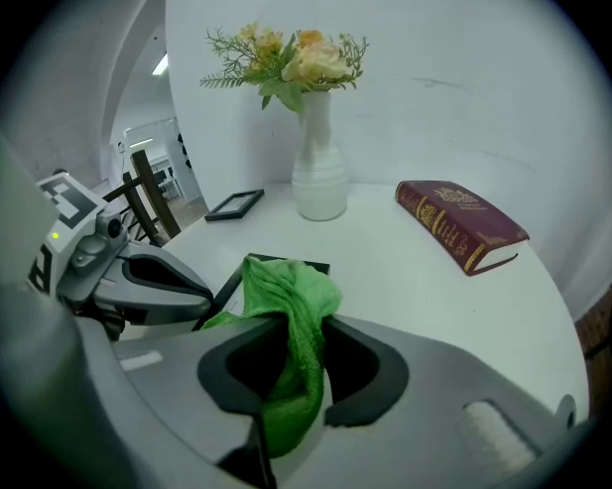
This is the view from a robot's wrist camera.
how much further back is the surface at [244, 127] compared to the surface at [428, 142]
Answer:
I'd say 14.6 cm.
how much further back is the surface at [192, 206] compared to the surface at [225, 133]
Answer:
I'd say 267.6 cm.
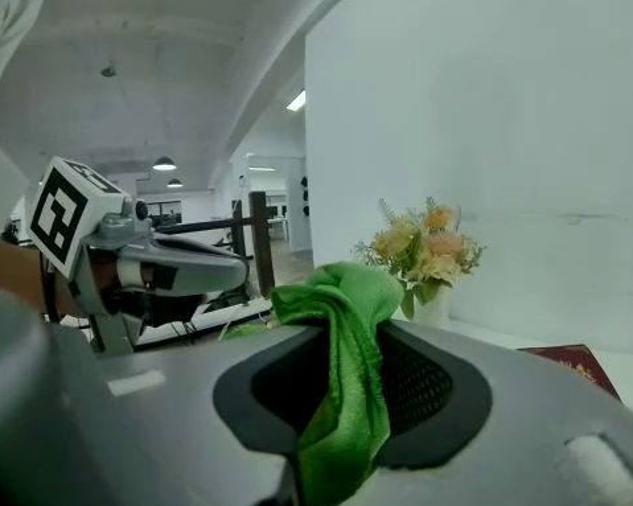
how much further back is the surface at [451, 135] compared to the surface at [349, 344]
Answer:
I'd say 26.3 cm.
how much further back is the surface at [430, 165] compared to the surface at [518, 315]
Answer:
I'd say 12.2 cm.
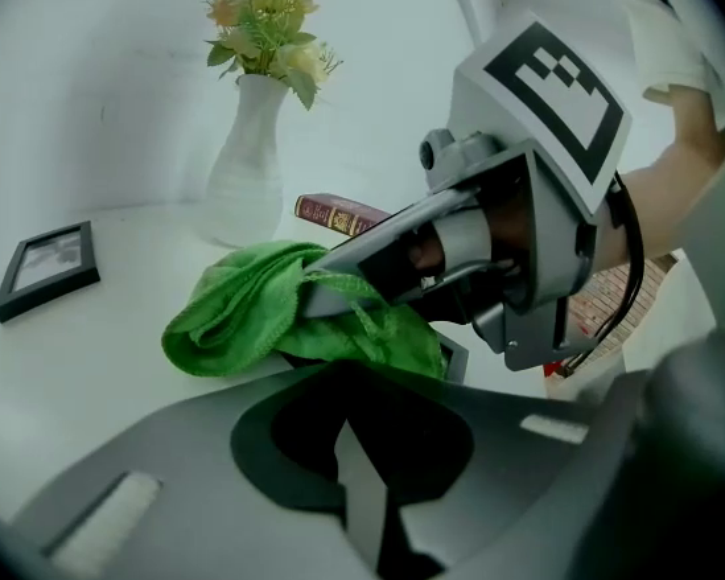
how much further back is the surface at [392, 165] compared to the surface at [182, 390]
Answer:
I'd say 68.0 cm.
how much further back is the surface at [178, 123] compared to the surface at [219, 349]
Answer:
I'd say 10.1 cm.
